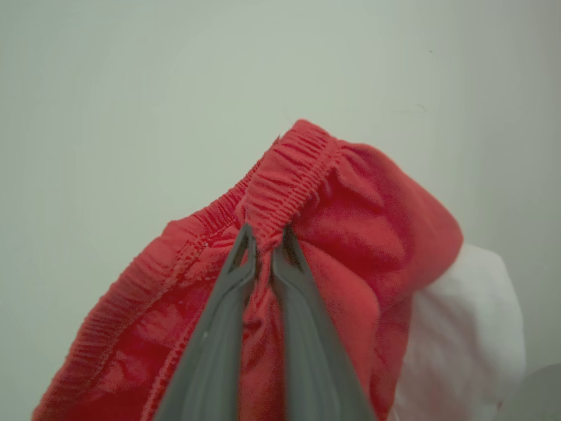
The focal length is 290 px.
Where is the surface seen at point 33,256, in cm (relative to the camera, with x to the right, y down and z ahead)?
(-32.5, 6.1, 34.2)

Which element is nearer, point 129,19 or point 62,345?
point 62,345

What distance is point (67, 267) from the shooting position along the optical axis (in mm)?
359

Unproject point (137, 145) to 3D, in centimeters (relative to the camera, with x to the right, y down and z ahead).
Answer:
(-21.6, -9.8, 41.6)

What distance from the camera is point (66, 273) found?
1.171ft

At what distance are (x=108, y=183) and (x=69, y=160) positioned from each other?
0.197ft

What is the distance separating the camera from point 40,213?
0.357 m

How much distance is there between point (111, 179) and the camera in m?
0.402

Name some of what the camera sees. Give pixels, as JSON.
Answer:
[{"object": "garment", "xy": [364, 234]}]

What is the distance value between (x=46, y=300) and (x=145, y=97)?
31.8cm

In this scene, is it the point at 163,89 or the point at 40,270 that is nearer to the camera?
the point at 40,270

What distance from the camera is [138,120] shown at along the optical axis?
1.366ft

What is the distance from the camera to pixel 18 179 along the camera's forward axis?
1.152 ft

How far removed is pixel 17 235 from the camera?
33.7cm

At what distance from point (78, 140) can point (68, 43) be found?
0.134 meters

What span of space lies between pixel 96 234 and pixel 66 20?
0.305 m

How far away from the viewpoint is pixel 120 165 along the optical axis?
407 mm
